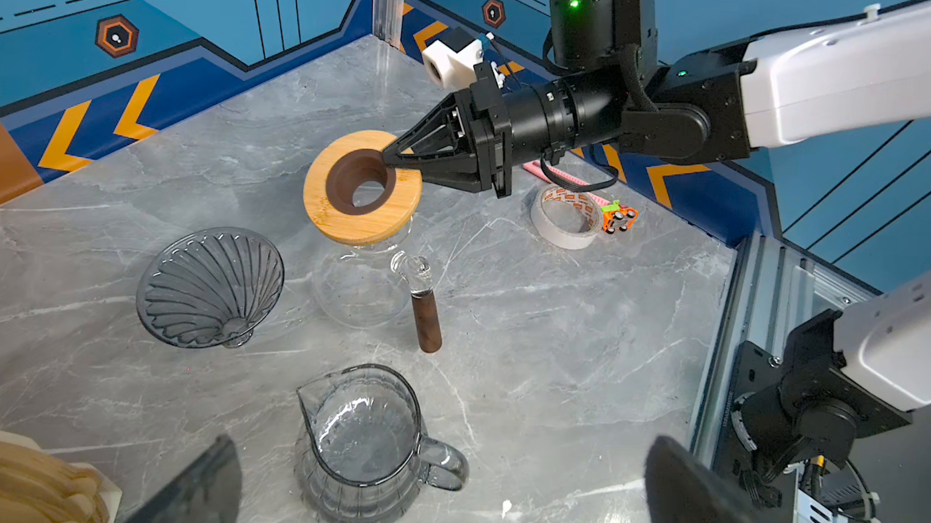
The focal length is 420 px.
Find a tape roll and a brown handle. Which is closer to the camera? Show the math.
Tape roll: pixel (557, 236), depth: about 54.5 cm
Brown handle: pixel (425, 301), depth: about 37.2 cm
Depths: 37.2 < 54.5
Closer: brown handle
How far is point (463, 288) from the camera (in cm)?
48.7
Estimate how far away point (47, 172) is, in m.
0.50
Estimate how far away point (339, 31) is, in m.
0.77
